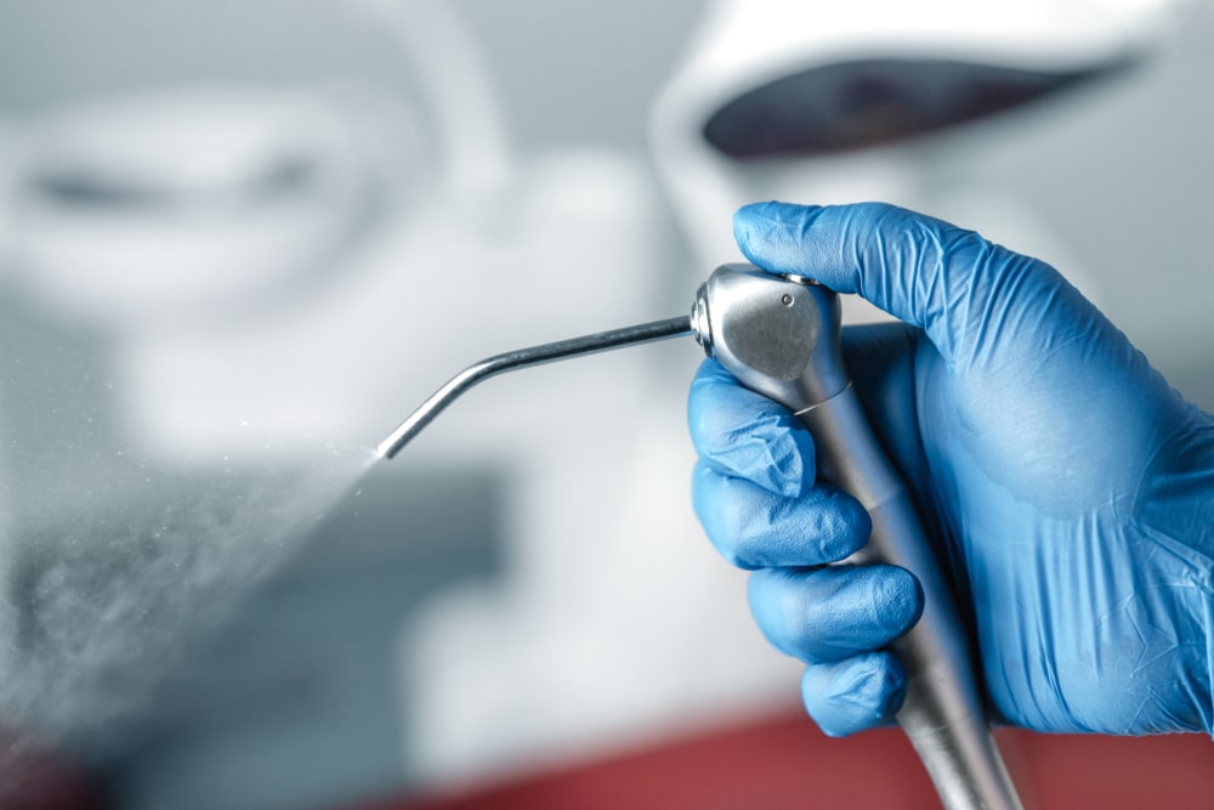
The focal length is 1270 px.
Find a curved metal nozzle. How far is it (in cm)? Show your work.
Location: (523, 362)
Endpoints: (380, 442), (688, 316)
Span in the image = √((688 - 380)² + (442 - 316)²) = 333 px
Real span ≈ 8.0 cm
Distance from the camera = focal length × real span / span in the image = 1270 × 8.0 / 333 = 30.5 cm
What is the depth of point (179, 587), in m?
0.363
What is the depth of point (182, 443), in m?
0.381
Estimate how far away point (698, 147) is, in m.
0.432
